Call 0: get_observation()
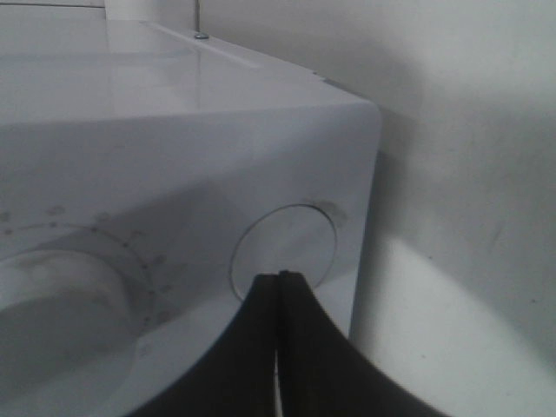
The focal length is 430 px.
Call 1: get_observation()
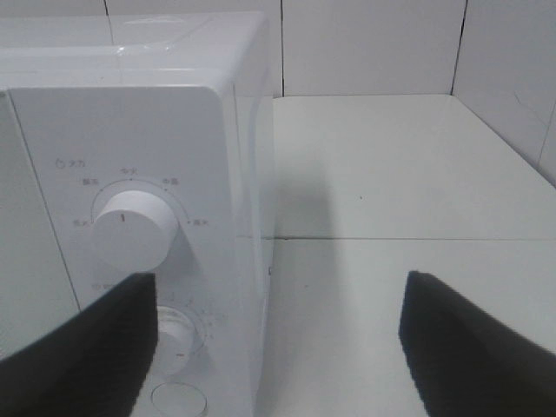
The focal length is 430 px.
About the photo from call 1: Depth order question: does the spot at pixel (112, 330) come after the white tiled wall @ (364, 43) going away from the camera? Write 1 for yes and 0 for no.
0

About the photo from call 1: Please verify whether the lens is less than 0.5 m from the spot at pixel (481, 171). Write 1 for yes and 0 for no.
0

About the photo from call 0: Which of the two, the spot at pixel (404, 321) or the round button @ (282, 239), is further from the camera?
spot at pixel (404, 321)

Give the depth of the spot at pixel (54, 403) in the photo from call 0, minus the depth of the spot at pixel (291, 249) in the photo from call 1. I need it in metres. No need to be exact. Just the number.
-0.41

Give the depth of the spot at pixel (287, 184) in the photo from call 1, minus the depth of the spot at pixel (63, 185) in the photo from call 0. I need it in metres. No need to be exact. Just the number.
0.55

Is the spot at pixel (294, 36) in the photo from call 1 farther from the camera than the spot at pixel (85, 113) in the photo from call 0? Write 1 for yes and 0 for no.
1

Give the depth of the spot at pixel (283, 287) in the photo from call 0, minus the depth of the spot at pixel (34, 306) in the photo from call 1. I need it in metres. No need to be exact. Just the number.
-0.15

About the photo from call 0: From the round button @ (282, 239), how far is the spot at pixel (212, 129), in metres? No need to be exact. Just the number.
0.04

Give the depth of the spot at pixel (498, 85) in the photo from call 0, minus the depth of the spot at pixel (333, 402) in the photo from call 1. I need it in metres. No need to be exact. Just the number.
-0.22

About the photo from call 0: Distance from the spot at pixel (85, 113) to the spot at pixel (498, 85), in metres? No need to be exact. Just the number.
0.10

